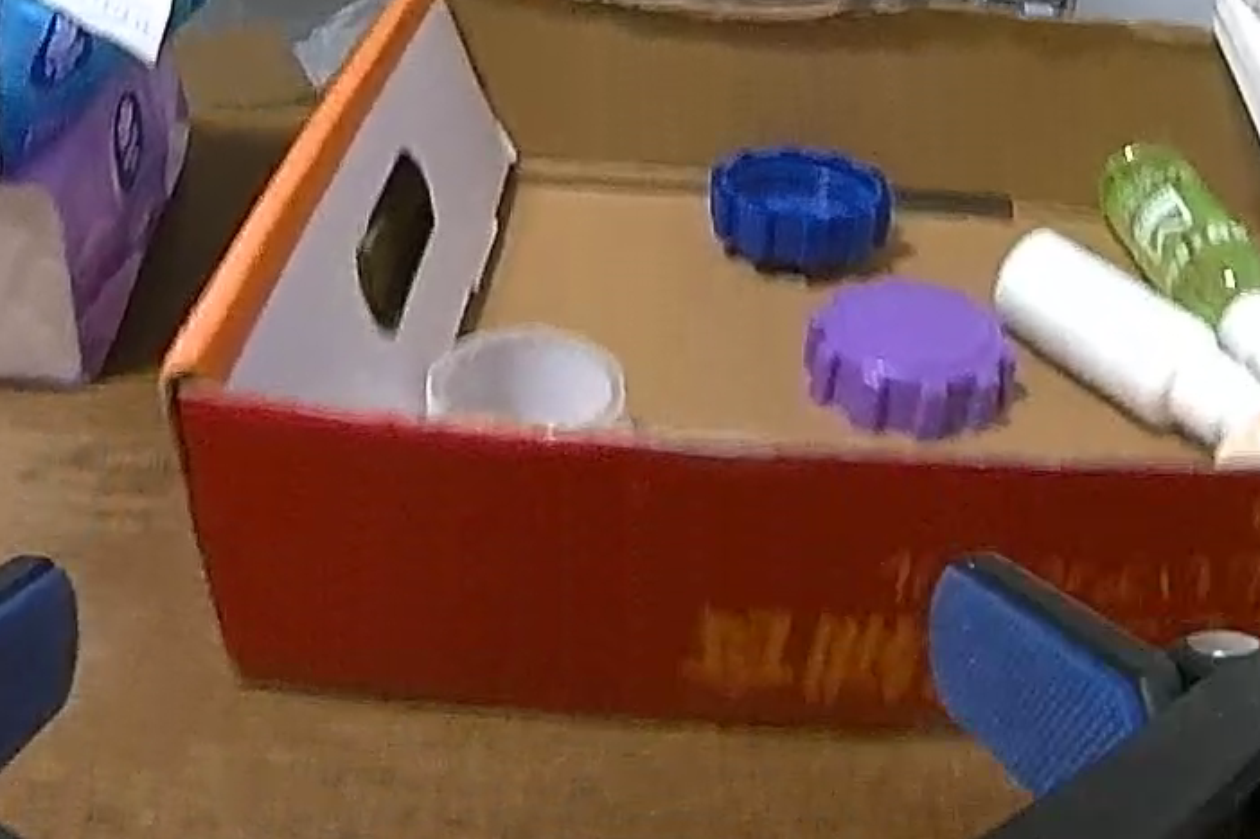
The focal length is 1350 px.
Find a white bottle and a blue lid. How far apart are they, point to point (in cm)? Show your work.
White bottle: pixel (1126, 324), depth ≈ 31.1 cm
Blue lid: pixel (800, 205), depth ≈ 39.0 cm
Gap across the image ≈ 7.5 cm
Depth gap = 39.0 − 31.1 = 7.9 cm
Distance = √(gap across the image² + depth gap²) = √(7.5² + 7.9²) = 10.9 cm
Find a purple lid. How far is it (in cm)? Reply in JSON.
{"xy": [910, 353], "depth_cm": 31.6}
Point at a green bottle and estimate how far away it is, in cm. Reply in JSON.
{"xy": [1180, 232], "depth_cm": 34.9}
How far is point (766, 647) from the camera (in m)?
0.221
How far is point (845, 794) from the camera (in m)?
0.221
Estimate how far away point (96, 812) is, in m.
0.217
